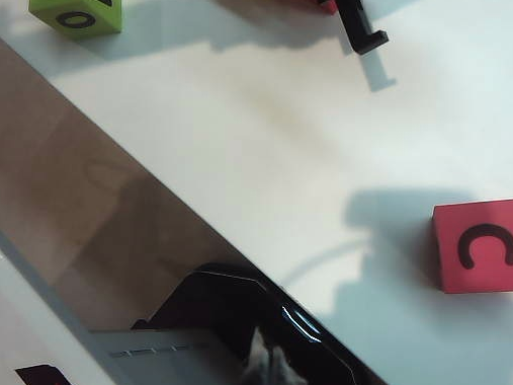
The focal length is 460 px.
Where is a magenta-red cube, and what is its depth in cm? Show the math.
Location: (485, 238)
Endpoints: (482, 201), (490, 291)
Apparent span = sqrt((490 - 482)^2 + (291 - 201)^2) = 90 px
True span ≈ 5.0 cm
Depth = focal length * true span / apparent span = 460 * 5.0 / 90 = 25.6 cm
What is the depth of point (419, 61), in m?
0.341
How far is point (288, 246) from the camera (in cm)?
33.7
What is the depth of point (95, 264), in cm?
119.9
